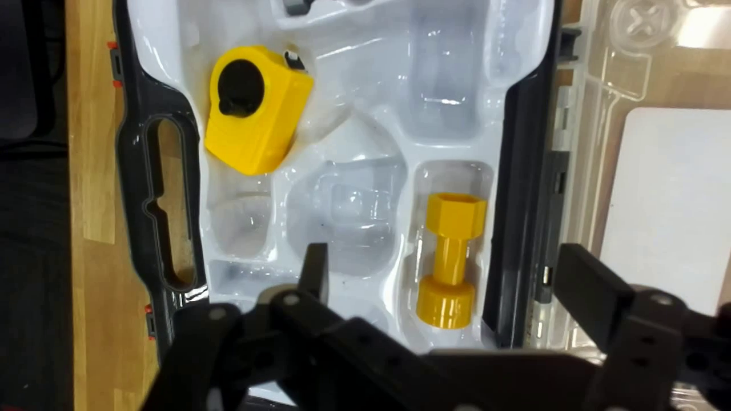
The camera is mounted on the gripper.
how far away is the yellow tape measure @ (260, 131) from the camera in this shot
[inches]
About 8.4 inches.

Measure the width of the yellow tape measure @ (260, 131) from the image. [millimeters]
About 49 millimeters.

